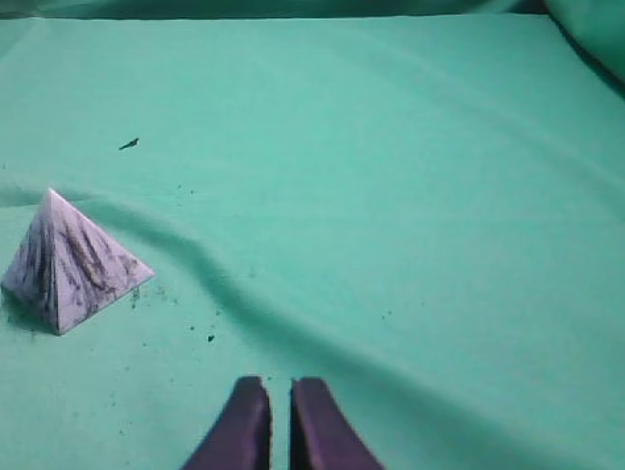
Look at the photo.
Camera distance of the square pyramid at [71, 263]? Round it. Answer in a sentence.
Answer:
The square pyramid at [71, 263] sits about 32cm away.
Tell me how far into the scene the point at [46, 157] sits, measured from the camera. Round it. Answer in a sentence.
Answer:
The camera is 45cm from the point at [46, 157].
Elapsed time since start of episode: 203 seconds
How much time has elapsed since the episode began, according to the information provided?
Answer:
203 seconds
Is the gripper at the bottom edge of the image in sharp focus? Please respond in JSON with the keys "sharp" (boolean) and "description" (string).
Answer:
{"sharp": false, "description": "The gripper at the bottom edge appears blurred."}
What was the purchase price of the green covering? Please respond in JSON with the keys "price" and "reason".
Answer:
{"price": null, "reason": "The price cannot be determined from the photograph."}
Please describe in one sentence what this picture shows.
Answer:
The picture shows a pale pyramid with dark streaks resting on the left side of a creased green surface marked with small dark specks, with the gripper's dark fingers visible at the bottom edge.
